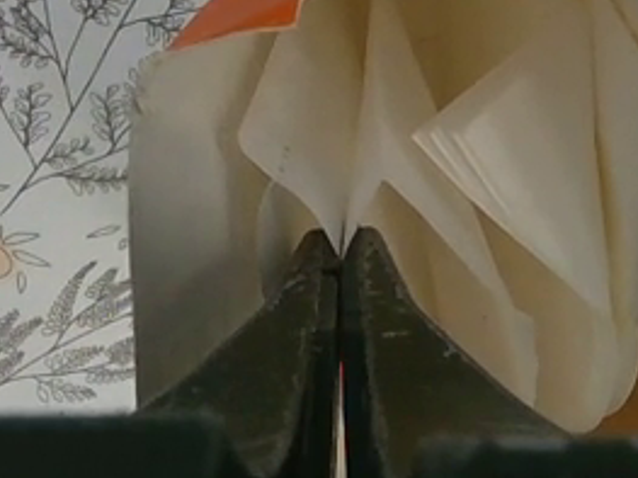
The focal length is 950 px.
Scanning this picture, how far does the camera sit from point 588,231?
0.145 m

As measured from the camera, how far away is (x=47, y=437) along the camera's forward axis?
0.035 metres

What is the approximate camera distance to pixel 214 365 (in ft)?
0.308

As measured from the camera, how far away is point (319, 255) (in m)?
0.131

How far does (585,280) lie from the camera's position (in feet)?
0.479

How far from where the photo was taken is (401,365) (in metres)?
0.093

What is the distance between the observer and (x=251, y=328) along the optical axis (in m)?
0.104

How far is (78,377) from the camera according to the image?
0.936 ft

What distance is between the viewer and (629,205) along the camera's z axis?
0.482ft
